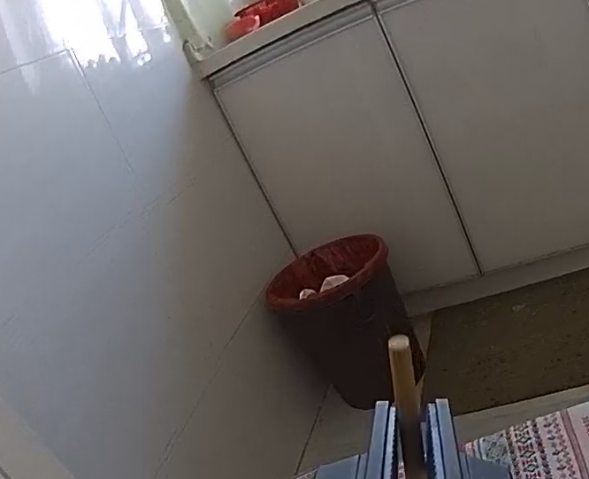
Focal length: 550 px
Relative to the camera, the point at [554, 159] sits at a depth of 1025 millimetres.
The range from the camera to the point at [455, 127] is 1066 millimetres.
The Euclidean distance from the point at [252, 405] to the point at [455, 227] measures 581 millimetres.
The z-distance from the camera to the point at [417, 157] is 1122 millimetres.
Looking at the point at [409, 301] and the point at [252, 405], what sits nearer the lens is the point at [252, 405].
The point at [455, 227] appears at a camera distance of 1171 millimetres.
